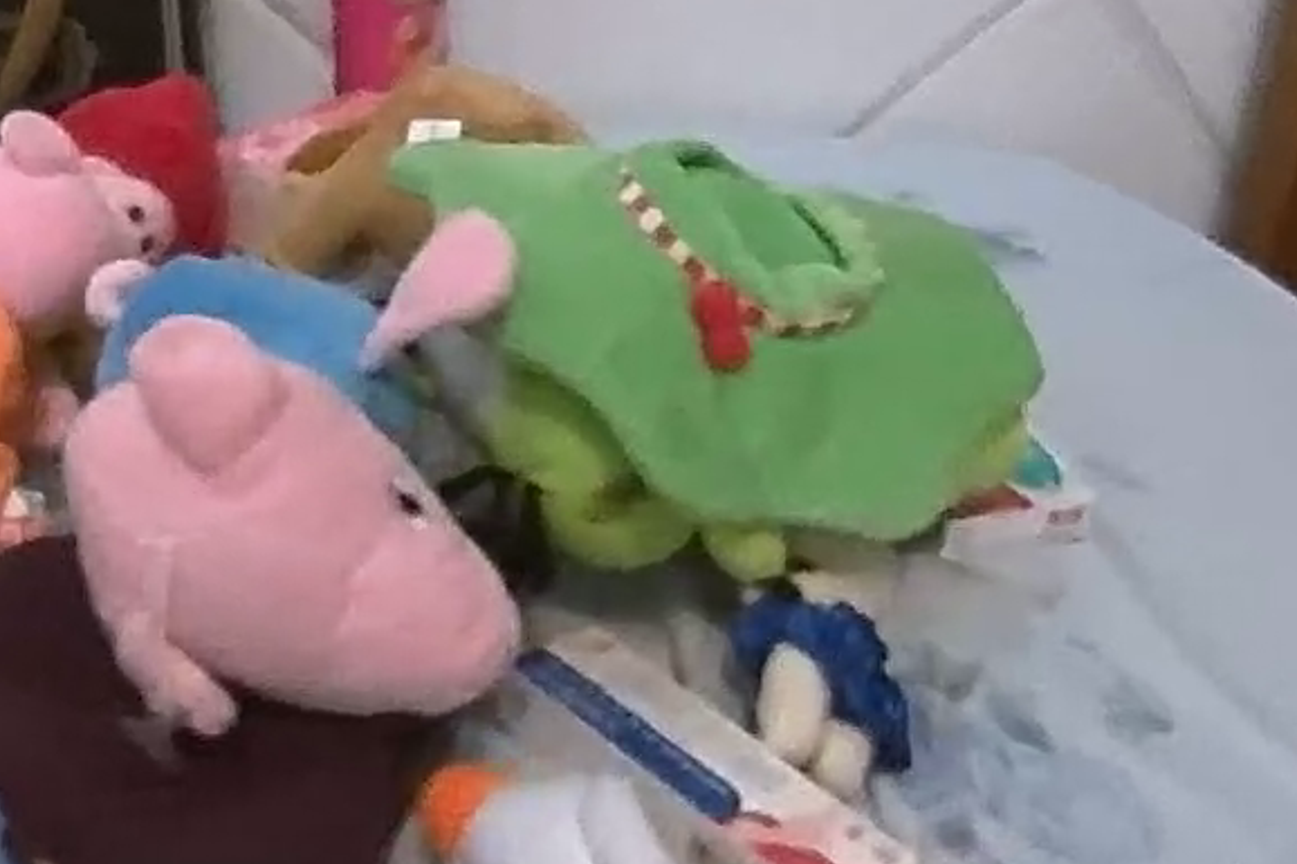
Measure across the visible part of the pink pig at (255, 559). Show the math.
Physical size ≈ 8.4 cm
Endpoints: (122, 667), (393, 449)
Size in the image = √((393 - 122)² + (667 - 449)²) = 348 px
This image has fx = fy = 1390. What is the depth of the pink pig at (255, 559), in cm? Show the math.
Distance = focal length × physical size / size in the image = 1390 × 8.4 / 348 = 33.6 cm
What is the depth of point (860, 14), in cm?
81.7
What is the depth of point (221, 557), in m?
0.311
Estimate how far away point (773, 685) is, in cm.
40.2
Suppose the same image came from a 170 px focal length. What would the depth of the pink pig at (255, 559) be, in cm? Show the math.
Distance = focal length × physical size / size in the image = 170 × 8.4 / 348 = 4.1 cm
